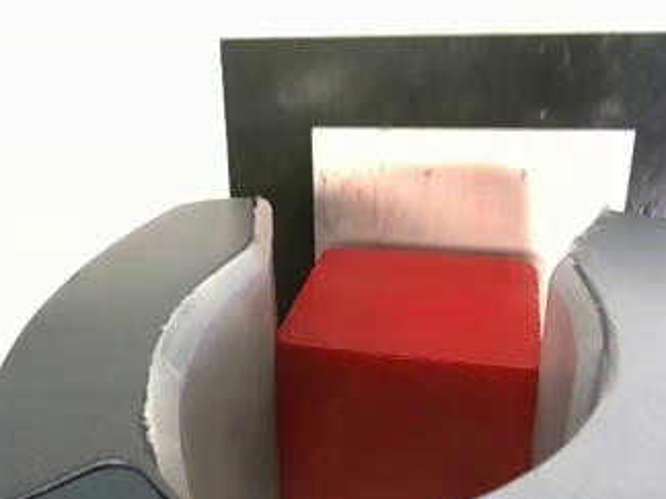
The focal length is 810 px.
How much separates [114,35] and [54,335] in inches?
3.64

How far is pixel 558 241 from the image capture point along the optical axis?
0.164m

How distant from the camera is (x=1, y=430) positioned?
0.076 m

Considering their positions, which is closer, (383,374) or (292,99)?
(383,374)

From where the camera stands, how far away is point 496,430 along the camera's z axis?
0.402ft

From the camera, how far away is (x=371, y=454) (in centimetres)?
12.7

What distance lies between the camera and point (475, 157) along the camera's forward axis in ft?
0.526

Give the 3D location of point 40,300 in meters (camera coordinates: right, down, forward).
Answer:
(-0.071, 0.012, 0.189)

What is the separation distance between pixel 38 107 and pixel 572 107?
0.359 ft

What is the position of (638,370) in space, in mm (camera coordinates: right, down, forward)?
(28, 11, 76)

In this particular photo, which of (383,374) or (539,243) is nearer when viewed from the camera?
(383,374)

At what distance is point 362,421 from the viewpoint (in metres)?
0.126

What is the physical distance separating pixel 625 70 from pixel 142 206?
10.1 centimetres

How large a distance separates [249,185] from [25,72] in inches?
2.12

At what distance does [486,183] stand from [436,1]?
3.6cm

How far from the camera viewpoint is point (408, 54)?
0.509ft

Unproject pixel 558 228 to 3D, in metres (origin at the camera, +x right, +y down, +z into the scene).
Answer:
(0.044, -0.004, 0.163)

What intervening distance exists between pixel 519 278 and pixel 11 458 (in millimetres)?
103

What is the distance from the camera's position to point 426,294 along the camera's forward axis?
143 millimetres

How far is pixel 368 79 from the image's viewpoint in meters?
0.158

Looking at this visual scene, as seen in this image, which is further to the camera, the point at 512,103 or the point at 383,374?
the point at 512,103
